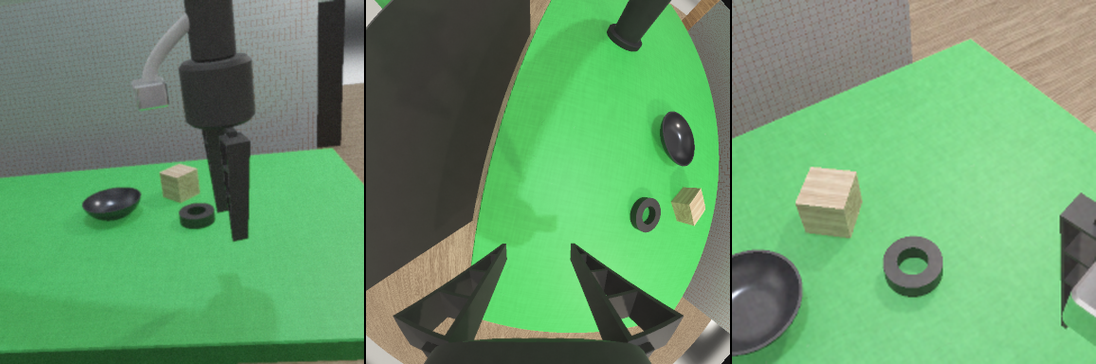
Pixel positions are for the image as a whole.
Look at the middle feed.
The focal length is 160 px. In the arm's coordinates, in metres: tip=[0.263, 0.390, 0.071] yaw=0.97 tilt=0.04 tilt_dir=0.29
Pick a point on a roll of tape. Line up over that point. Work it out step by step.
Roll of tape: at (651, 215)
Spot straight below the gripper: (536, 227)
Gap right in the image ≈ 0.208 m
Gap up in the image ≈ 0.008 m
Image right, in the arm's axes = (cos(yaw), sin(yaw)) = (cos(0.97), sin(0.97)) = (0.565, 0.825)
Image up, in the arm's axes = (-sin(yaw), cos(yaw)) = (-0.825, 0.565)
Move = gap right * image right + gap up * image up = 0.208 * (0.565, 0.825) + 0.008 * (-0.825, 0.565) = (0.111, 0.176) m
Target = tip + move = (0.263, 0.390) + (0.111, 0.176) = (0.374, 0.566) m
Length of the move = sqrt(0.111^2 + 0.176^2) = 0.208 m
Lined up before moving (within 0.02 m)? 0.208 >= 0.02, so no
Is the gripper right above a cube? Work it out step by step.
Cube: at (688, 205)
Spot straight below the gripper: (536, 227)
Gap right in the image ≈ 0.272 m
Gap up in the image ≈ 0.026 m
Image right, in the arm's axes = (cos(yaw), sin(yaw)) = (cos(0.97), sin(0.97)) = (0.565, 0.825)
Image up, in the arm's axes = (-sin(yaw), cos(yaw)) = (-0.825, 0.565)
Move = gap right * image right + gap up * image up = 0.272 * (0.565, 0.825) + 0.026 * (-0.825, 0.565) = (0.132, 0.239) m
Target = tip + move = (0.263, 0.390) + (0.132, 0.239) = (0.395, 0.629) m
Length of the move = sqrt(0.132^2 + 0.239^2) = 0.273 m
Lined up (within 0.02 m)? 0.273 >= 0.02, so no
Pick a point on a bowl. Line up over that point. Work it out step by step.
Bowl: at (677, 139)
Spot straight below the gripper: (536, 227)
Gap right in the image ≈ 0.299 m
Gap up in the image ≈ 0.159 m
Image right, in the arm's axes = (cos(yaw), sin(yaw)) = (cos(0.97), sin(0.97)) = (0.565, 0.825)
Image up, in the arm's axes = (-sin(yaw), cos(yaw)) = (-0.825, 0.565)
Move = gap right * image right + gap up * image up = 0.299 * (0.565, 0.825) + 0.159 * (-0.825, 0.565) = (0.038, 0.337) m
Target = tip + move = (0.263, 0.390) + (0.038, 0.337) = (0.301, 0.727) m
Length of the move = sqrt(0.038^2 + 0.337^2) = 0.339 m
Lined up before moving (within 0.02 m)? 0.339 >= 0.02, so no
